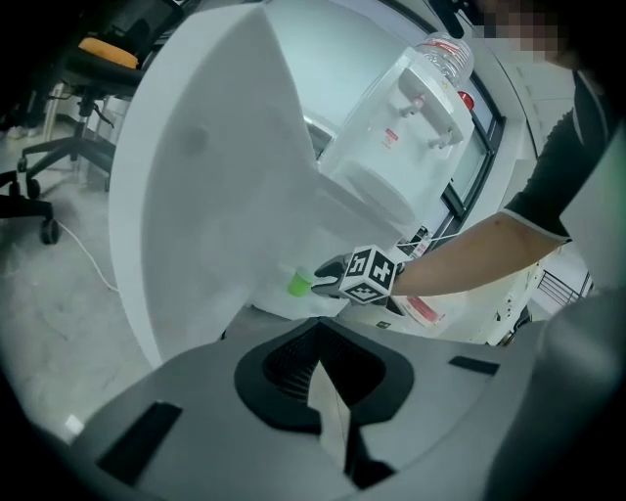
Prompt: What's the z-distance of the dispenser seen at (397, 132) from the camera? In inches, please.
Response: Approx. 10.2 inches

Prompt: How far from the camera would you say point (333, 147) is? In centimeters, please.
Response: Approx. 24.4 centimeters

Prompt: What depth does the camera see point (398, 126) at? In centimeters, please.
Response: Approx. 25.3 centimeters

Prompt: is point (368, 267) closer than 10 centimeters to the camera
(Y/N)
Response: N

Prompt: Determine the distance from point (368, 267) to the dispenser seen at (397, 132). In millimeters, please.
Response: Approx. 312 millimeters

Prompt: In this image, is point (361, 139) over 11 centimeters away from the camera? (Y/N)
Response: Y

